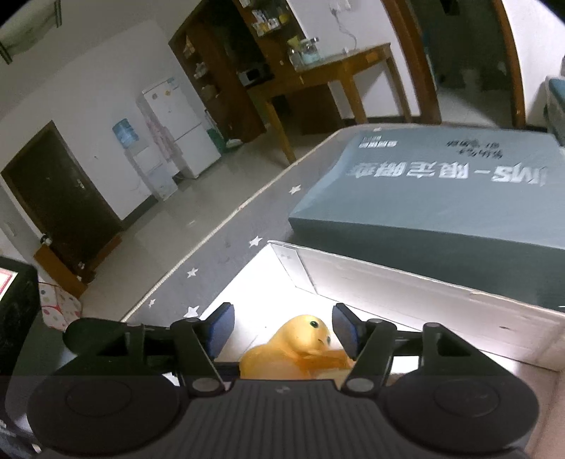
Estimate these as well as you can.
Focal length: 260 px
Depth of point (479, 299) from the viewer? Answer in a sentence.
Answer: It's about 0.12 m away.
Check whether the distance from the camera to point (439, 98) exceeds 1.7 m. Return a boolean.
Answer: true
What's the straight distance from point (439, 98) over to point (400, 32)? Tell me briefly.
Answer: Roughly 1.25 m in a straight line.
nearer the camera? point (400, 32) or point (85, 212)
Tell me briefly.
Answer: Should be point (400, 32).
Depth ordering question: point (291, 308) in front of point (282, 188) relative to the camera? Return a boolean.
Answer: true
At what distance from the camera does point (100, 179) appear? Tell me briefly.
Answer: Around 2.96 m.
